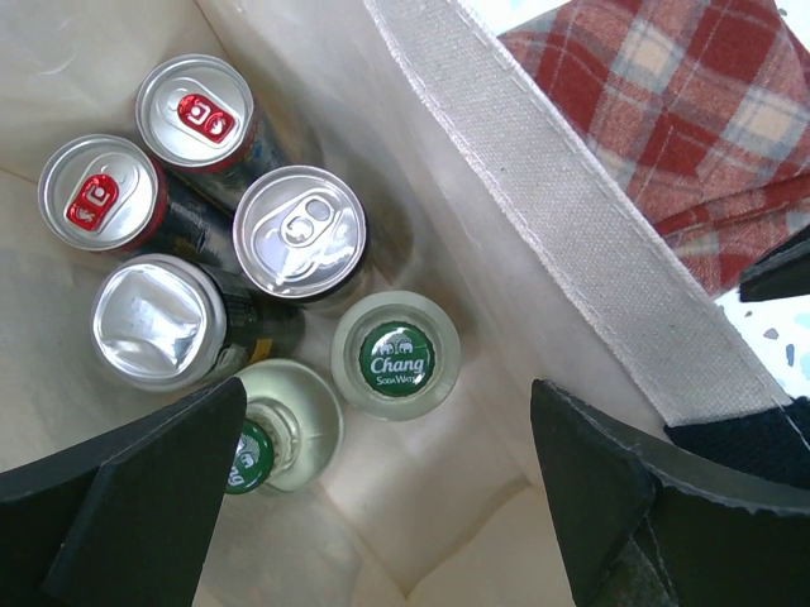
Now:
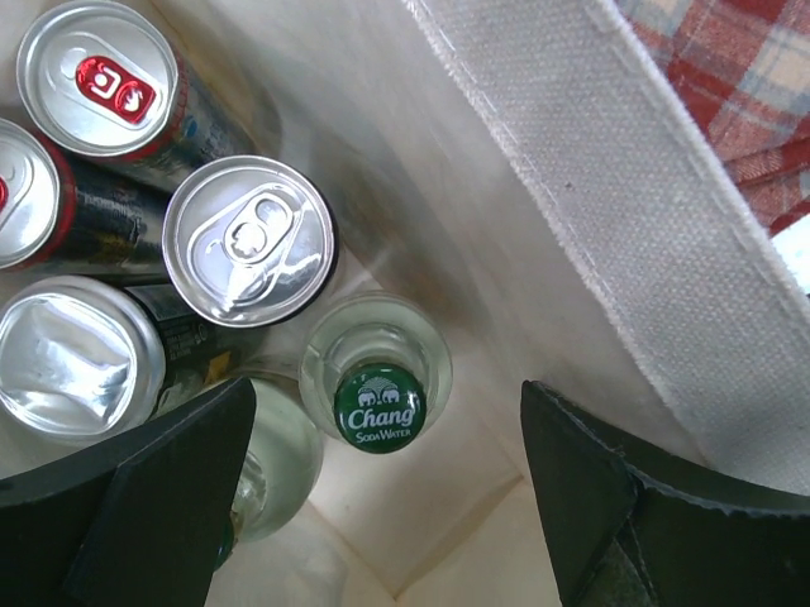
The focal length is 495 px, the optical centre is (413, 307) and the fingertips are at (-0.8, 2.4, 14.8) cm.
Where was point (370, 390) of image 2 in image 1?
[389, 342]
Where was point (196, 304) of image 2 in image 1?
[255, 279]
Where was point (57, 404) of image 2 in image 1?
[142, 350]
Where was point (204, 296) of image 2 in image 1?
[261, 273]
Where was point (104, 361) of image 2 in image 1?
[181, 319]
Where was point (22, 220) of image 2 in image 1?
[125, 215]
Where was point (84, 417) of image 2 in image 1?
[161, 363]
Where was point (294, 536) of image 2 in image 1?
[314, 521]
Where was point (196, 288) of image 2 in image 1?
[256, 267]
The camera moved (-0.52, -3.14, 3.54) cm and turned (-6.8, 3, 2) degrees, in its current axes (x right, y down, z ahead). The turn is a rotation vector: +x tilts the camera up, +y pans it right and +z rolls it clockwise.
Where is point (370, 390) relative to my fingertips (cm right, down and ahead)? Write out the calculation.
In image 1: (389, 342)
Lens distortion: small
With the camera's turn undone = (389, 342) rotated by (6.8, -3, -2) degrees = (363, 284)
Shift in y = 284 - 390 = -106 px
Pixels from centre = 284 - 307 = -23 px
Depth = (focal length * move down - pixels from centre * move ahead) / shift = (495 * (-3.14) - (-23) * 3.54) / (-106) = (-1554.3 - (-81.42)) / (-106) = -1472.88 / (-106) = 13.9 cm
Right of the camera = (x - centre x) * depth / focal length = (370 - 413) * 13.9 / 495 = -1.2 cm
Down from the camera = (y - centre y) * depth / focal length = (390 - 307) * 13.9 / 495 = 2.3 cm
From the fingertips = (right, down, depth) - fingertips = (-1.2, 2.3, 13.9) - (-0.8, 2.4, 14.8) = (-0.4, -0.1, -0.9) cm
Would closing now pinch that exact spot? yes
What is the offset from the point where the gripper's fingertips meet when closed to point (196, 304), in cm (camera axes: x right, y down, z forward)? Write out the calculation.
In image 1: (255, 279)
Lens distortion: small
With the camera's turn undone = (255, 279) rotated by (6.8, -3, -2) degrees = (222, 225)
Shift in y = 225 - 304 = -79 px
Pixels from centre = 225 - 307 = -82 px
Depth = (focal length * move down - pixels from centre * move ahead) / shift = (495 * (-3.14) - (-82) * 3.54) / (-79) = (-1554.3 - (-290.28)) / (-79) = -1264.02 / (-79) = 16.0 cm
Right of the camera = (x - centre x) * depth / focal length = (196 - 413) * 16.0 / 495 = -7.0 cm
Down from the camera = (y - centre y) * depth / focal length = (304 - 307) * 16.0 / 495 = -0.1 cm
From the fingertips = (right, down, depth) - fingertips = (-7.0, -0.1, 16.0) - (-0.8, 2.4, 14.8) = (-6.2, -2.5, 1.2) cm
Would closing now pinch that exact spot? no
